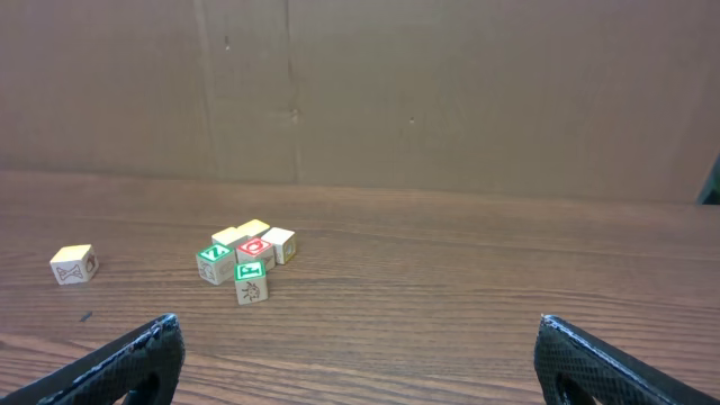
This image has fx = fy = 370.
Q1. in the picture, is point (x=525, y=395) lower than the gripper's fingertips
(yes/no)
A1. Yes.

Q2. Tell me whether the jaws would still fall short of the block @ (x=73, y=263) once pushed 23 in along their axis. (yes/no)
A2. No.

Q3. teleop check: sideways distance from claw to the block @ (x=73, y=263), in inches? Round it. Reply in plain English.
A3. To line the gripper up with the block @ (x=73, y=263), it needs to move 12 in to the left.

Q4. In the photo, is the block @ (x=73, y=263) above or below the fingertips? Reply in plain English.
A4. The block @ (x=73, y=263) appears above the fingertips in the photo.

